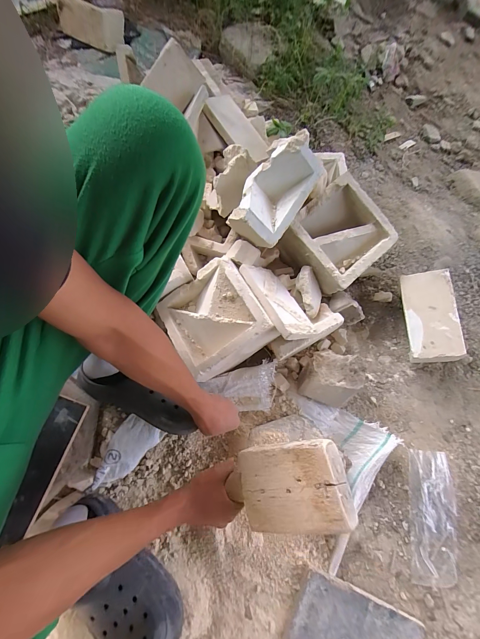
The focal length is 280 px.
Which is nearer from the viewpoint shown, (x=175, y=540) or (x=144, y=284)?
(x=144, y=284)

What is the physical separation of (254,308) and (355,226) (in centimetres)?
32.2

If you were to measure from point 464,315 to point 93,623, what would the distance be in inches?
38.47

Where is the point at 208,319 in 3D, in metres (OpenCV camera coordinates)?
(-0.067, -0.001, 0.590)

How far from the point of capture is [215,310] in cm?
59.1

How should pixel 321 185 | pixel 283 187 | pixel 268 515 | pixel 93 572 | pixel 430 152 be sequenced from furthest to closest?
pixel 430 152
pixel 321 185
pixel 283 187
pixel 268 515
pixel 93 572

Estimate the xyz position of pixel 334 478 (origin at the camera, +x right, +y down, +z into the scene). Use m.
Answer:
(0.117, 0.198, 0.351)

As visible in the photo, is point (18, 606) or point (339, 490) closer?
point (18, 606)

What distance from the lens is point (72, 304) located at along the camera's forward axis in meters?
0.264

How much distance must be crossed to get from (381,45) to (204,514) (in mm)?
1998

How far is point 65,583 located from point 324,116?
1197 millimetres

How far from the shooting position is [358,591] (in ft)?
1.699

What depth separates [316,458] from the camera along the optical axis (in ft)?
1.188

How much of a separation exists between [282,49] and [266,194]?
83.9 cm

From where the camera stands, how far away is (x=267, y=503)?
390mm

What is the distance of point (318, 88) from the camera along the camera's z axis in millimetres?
931

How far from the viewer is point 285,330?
1.750ft

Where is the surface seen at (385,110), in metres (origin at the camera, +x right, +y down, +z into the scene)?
(0.677, -0.978, 1.319)

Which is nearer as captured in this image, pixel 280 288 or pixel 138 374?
pixel 138 374

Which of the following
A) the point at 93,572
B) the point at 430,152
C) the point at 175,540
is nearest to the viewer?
the point at 93,572

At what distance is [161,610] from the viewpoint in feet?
1.383

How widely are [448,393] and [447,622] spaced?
42.9 cm

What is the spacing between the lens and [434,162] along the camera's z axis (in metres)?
1.215
